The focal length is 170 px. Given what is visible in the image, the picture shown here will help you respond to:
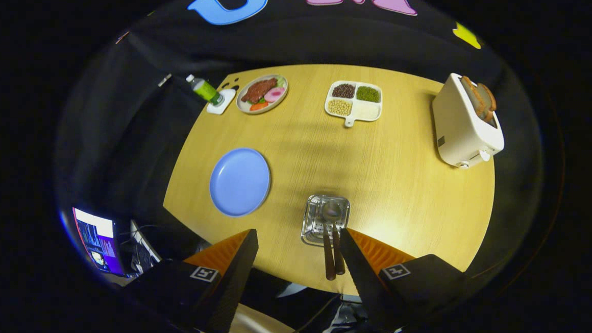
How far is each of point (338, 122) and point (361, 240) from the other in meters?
0.375

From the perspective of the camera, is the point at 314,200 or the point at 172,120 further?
the point at 172,120

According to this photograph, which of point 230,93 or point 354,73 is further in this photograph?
point 230,93

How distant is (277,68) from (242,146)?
446 millimetres

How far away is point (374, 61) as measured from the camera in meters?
0.453

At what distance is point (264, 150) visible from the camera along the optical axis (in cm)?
47.3

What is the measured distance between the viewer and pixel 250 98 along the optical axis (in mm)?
548

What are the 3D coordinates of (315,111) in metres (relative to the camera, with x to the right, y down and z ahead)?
(0.057, -0.184, 0.464)

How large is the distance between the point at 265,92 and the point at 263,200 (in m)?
0.423

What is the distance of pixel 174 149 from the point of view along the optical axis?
0.821m

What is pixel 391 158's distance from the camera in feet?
1.137

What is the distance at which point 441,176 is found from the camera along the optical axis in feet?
0.944

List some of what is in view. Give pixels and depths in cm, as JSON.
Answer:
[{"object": "white coaster", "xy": [221, 101], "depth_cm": 61.9}, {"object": "round wooden table", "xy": [402, 183], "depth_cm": 32.0}]

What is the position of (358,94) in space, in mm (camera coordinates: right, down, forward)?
(177, -236, 415)

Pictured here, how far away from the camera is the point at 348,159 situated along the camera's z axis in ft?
1.255

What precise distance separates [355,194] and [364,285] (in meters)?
0.290

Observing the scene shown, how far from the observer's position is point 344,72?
1.607 ft

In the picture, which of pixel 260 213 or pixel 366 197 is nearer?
pixel 366 197
